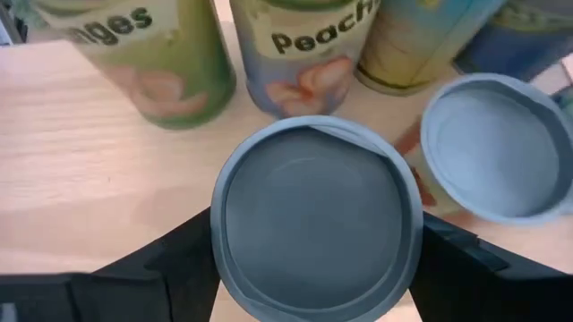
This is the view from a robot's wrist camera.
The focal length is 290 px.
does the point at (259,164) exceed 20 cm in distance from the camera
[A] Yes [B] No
[B]
